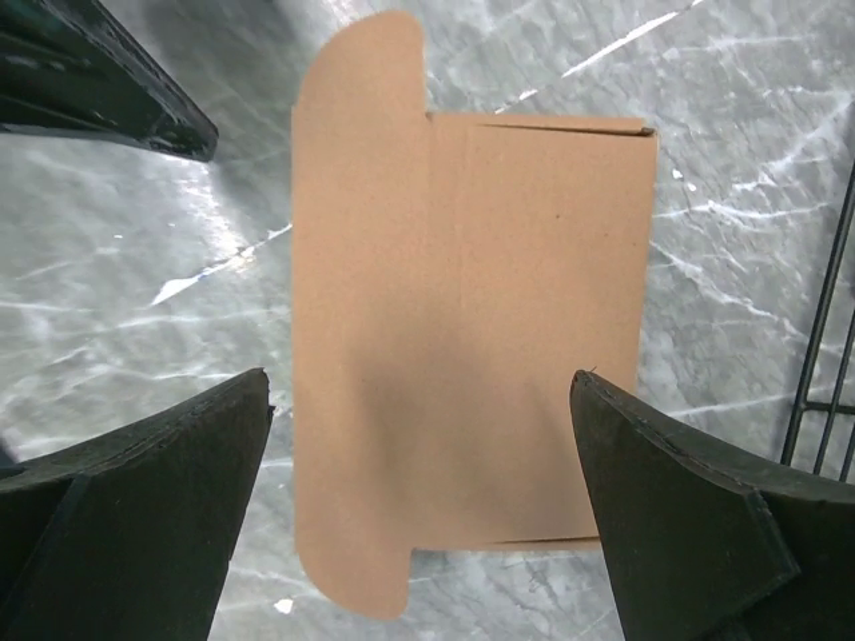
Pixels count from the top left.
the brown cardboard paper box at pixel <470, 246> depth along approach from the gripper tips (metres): 0.072
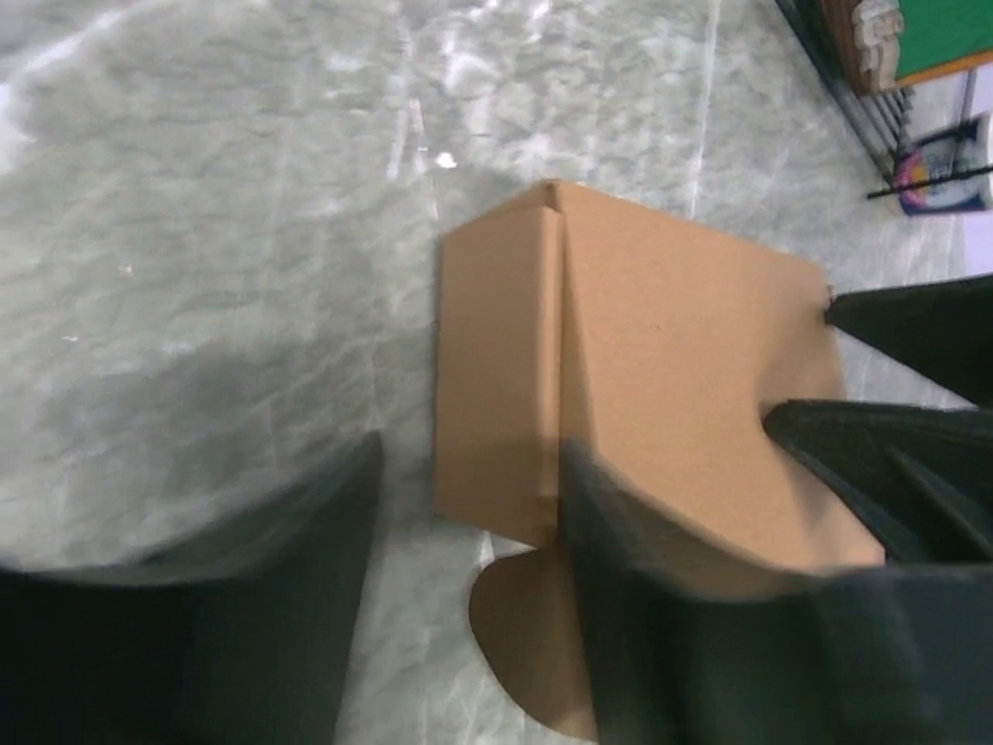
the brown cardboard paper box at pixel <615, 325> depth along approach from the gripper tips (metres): 0.036
